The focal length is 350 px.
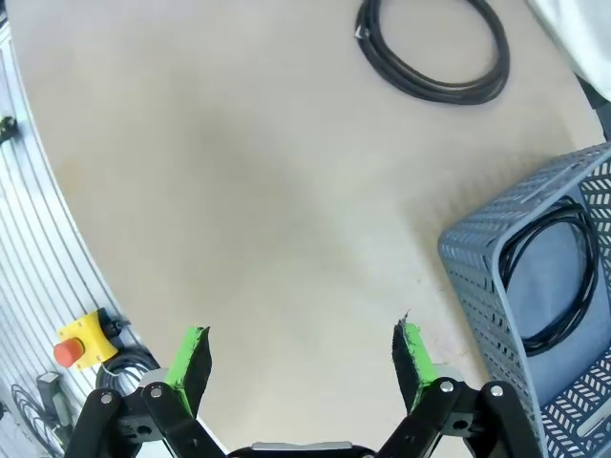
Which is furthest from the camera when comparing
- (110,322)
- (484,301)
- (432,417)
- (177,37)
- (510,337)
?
(110,322)

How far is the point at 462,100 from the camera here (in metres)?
0.295

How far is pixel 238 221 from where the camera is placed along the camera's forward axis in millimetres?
316

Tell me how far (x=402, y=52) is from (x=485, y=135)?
0.118m

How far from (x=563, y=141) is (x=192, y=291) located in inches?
17.24

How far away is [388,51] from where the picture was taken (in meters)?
0.290

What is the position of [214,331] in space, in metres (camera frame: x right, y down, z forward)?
(-0.089, 0.095, 0.325)

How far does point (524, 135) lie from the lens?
0.307 meters

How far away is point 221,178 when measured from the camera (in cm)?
31.3

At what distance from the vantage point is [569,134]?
306 mm

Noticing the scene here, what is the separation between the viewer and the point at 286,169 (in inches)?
12.27

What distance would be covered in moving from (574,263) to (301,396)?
0.344 metres

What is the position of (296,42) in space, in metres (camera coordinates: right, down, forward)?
(-0.008, -0.188, 0.301)

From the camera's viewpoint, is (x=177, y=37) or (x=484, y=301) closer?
(x=484, y=301)

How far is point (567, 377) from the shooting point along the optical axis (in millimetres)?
327

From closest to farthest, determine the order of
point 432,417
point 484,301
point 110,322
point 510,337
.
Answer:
1. point 432,417
2. point 510,337
3. point 484,301
4. point 110,322

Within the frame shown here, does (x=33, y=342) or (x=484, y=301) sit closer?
(x=484, y=301)

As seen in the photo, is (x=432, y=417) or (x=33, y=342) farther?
(x=33, y=342)

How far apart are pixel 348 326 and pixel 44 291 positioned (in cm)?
50.8

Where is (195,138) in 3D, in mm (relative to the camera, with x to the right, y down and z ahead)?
(-104, -92, 310)

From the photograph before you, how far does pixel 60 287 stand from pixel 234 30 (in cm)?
47.3

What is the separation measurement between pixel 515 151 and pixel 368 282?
8.20 inches

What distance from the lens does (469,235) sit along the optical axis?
25.1 centimetres
